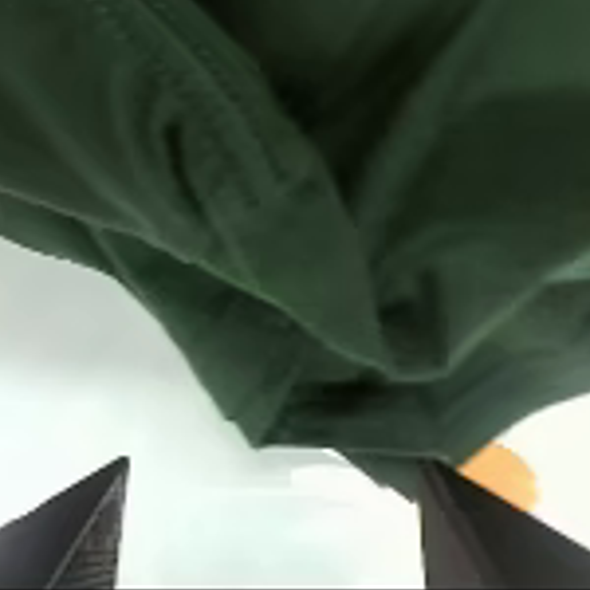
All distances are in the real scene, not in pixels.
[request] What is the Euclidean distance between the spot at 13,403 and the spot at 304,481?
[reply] Approx. 11.3 centimeters
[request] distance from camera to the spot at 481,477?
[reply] Approx. 31.1 centimeters
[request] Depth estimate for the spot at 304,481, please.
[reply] Approx. 32.7 centimeters
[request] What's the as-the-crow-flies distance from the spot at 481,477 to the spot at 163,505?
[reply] Approx. 12.0 centimeters
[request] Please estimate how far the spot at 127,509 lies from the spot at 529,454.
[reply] Approx. 15.2 centimeters
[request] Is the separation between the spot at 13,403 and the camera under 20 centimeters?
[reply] No
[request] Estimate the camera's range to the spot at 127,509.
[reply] Approx. 34.7 centimeters
